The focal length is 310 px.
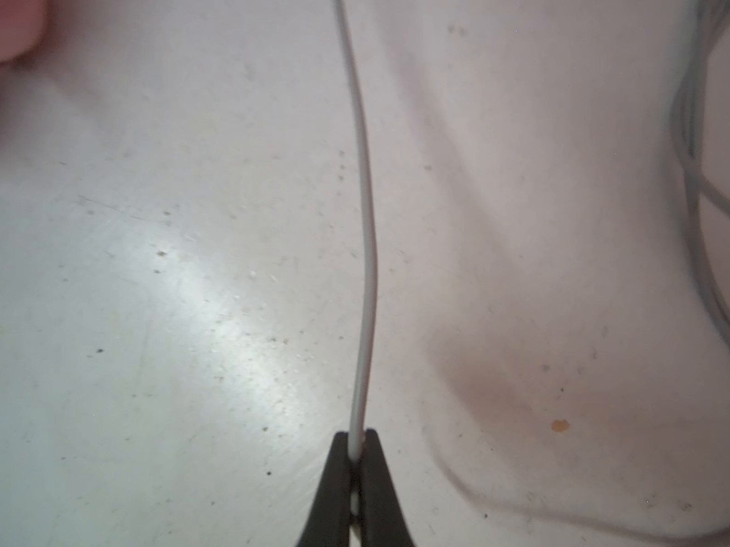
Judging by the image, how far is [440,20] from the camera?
151 millimetres

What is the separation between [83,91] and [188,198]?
0.08 meters

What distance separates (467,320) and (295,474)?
116 mm

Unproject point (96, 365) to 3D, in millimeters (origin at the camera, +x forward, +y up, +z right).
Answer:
(167, -48, -150)

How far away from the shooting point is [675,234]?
0.14 m

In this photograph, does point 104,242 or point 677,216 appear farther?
point 104,242

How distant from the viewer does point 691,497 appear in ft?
0.48

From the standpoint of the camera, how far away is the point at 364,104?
15.4 cm

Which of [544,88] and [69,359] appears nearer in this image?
[544,88]

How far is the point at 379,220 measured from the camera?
155mm

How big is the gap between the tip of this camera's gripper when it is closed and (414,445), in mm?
74

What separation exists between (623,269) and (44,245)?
0.995 feet

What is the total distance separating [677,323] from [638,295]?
0.068 feet

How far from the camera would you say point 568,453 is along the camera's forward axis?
0.494 feet

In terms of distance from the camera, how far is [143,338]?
0.17 meters

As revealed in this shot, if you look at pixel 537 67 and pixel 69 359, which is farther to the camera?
pixel 69 359

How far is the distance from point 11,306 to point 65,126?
0.10 meters

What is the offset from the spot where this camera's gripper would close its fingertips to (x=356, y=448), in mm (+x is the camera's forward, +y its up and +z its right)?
(-12, 6, 1)

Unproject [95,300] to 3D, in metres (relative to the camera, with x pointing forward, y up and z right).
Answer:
(0.167, -0.014, -0.150)

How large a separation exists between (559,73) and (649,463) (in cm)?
17.7

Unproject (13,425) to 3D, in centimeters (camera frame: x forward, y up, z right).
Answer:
(17.2, -8.2, -20.4)

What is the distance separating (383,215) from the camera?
0.15 metres

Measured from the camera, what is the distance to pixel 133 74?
162 mm

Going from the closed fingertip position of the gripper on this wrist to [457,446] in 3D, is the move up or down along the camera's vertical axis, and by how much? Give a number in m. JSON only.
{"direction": "down", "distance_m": 0.030}

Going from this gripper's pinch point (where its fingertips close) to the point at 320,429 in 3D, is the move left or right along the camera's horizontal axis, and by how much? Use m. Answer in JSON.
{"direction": "left", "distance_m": 0.020}
